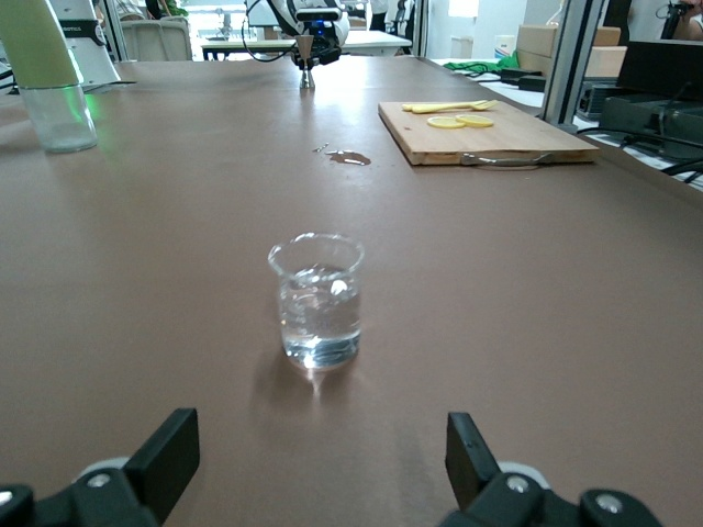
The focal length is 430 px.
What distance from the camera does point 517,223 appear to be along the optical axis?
38.3 centimetres

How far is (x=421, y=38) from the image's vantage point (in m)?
1.689

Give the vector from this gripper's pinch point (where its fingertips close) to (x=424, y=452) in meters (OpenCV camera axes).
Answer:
(0.041, 0.021, 0.019)

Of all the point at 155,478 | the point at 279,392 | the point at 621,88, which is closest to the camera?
the point at 155,478

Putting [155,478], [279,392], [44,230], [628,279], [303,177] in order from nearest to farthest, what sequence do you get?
[155,478] → [279,392] → [628,279] → [44,230] → [303,177]

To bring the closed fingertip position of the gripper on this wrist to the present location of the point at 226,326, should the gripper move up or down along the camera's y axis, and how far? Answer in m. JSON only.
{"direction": "up", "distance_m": 0.023}

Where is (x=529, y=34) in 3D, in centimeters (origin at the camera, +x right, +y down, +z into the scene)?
(51.2, -67.3, 122.7)

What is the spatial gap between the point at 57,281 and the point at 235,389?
0.597 feet

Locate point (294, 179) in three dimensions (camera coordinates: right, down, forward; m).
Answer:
(-0.067, -0.098, 0.482)

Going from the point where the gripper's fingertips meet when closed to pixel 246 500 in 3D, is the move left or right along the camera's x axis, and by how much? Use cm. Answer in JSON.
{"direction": "left", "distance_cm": 3.1}

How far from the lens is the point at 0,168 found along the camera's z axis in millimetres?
520

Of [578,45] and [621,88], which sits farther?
[621,88]

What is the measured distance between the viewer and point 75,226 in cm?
37.8

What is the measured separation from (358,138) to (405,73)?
31.36 inches

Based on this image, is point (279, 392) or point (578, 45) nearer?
point (279, 392)

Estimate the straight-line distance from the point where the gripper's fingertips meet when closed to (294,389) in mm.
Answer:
54

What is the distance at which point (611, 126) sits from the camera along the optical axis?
641 millimetres

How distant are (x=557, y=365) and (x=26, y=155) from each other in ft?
2.236

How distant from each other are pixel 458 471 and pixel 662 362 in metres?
0.168

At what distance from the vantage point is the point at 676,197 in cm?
43.9

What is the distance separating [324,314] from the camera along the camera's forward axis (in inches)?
8.69

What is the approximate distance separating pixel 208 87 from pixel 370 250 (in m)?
0.938

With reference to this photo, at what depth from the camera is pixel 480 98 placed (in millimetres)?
927

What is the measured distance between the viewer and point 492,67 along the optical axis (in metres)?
1.334

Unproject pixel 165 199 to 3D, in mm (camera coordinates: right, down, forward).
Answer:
(-194, -68, 434)

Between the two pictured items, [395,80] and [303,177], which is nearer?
[303,177]

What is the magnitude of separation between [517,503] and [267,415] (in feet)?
0.428
